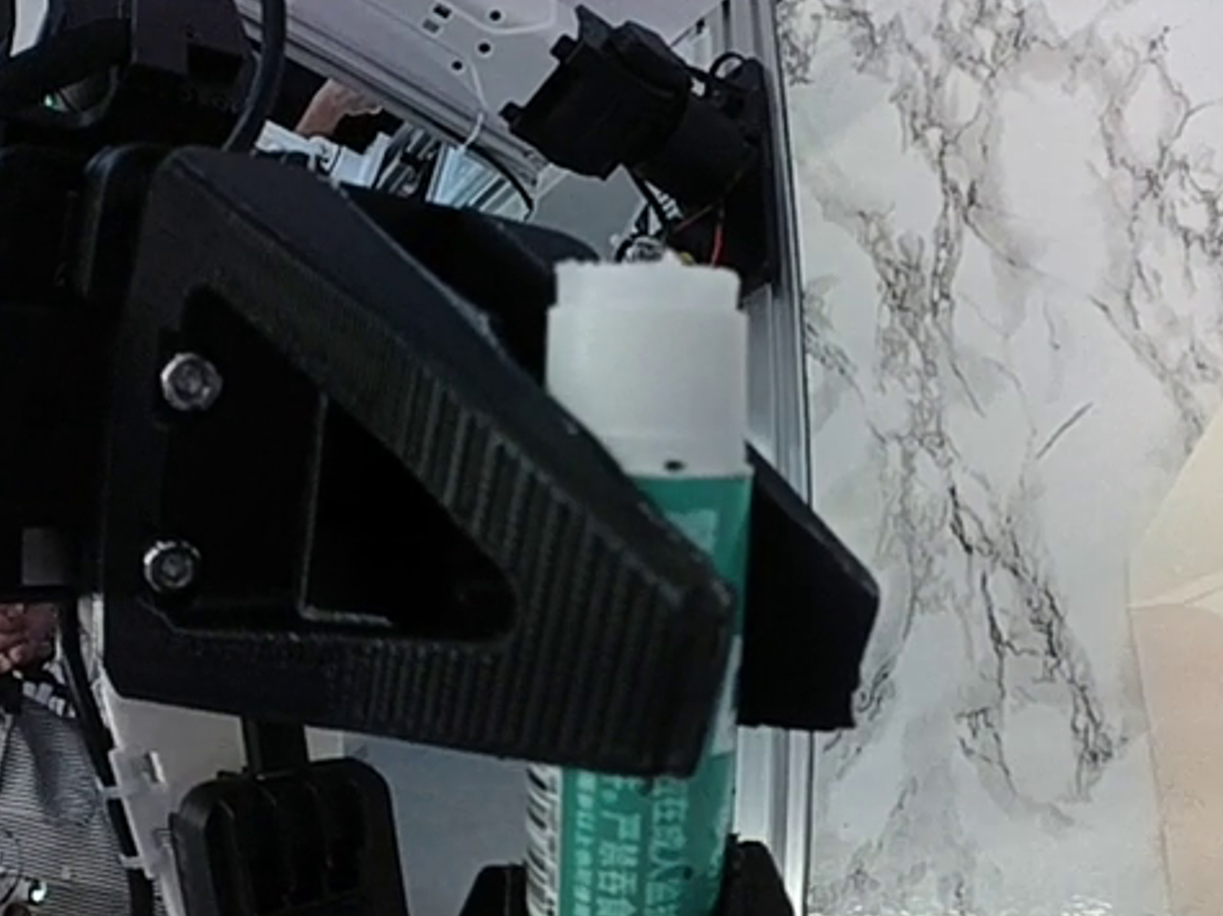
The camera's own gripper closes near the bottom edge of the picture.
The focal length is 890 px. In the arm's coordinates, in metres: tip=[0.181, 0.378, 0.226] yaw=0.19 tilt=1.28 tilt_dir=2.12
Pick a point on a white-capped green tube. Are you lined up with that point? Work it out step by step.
White-capped green tube: at (648, 341)
Going straight down, the gripper lands at: (1141, 914)
Offset right in the picture: about 0.045 m (measured in the arm's xy plane; from this camera angle, the point appears left of the landing spot)
Offset up in the picture: about 0.033 m
Picture right, in the arm's axes = (cos(yaw), sin(yaw)) = (cos(0.19), sin(0.19)) = (0.982, 0.189)
Picture up, in the arm's axes = (-sin(yaw), cos(yaw)) = (-0.189, 0.982)
Move = offset right * picture right + offset up * picture up = 0.045 * (0.982, 0.189) + 0.033 * (-0.189, 0.982) = (0.038, 0.041) m
Target = tip + move = (0.181, 0.378) + (0.038, 0.041) = (0.219, 0.419) m
Distance to move = sqrt(0.038^2 + 0.041^2) = 0.056 m
Lined up (within 0.02 m)? 0.056 >= 0.02, so no
